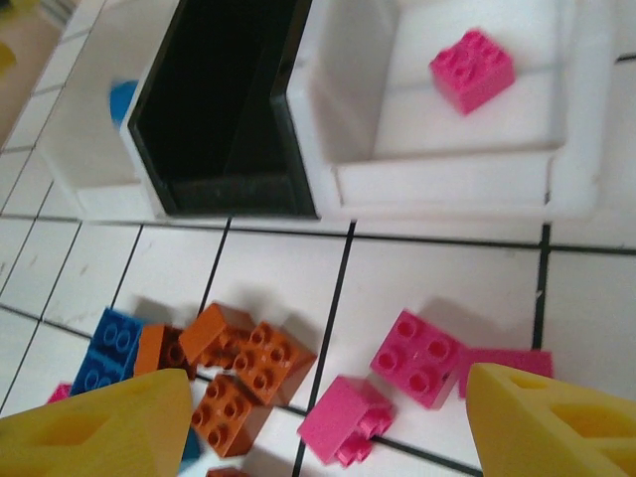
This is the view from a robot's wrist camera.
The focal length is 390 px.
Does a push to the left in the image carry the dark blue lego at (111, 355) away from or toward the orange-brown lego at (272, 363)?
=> Away from.
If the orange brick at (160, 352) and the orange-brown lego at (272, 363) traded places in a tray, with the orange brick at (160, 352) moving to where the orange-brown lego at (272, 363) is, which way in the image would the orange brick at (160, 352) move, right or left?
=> Right.
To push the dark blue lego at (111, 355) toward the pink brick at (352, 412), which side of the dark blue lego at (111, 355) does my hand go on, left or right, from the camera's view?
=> Left.
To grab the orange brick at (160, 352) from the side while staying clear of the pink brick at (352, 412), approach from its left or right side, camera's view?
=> Left.
